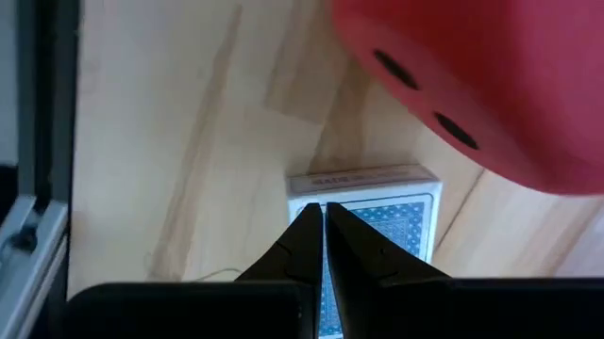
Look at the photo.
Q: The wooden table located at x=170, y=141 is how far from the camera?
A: 5.2 in or so.
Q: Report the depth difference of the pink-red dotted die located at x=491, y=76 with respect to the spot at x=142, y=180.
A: Estimated -3.3 in.
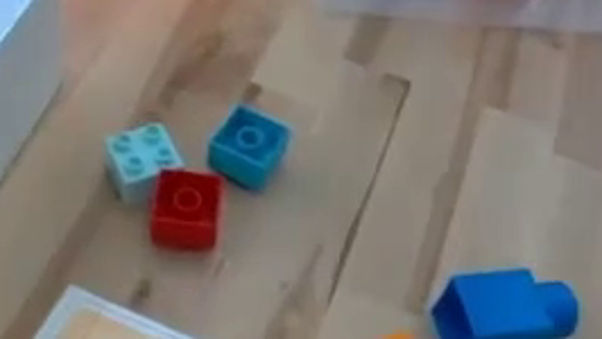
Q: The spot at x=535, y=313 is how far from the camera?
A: 13.1 in or so.
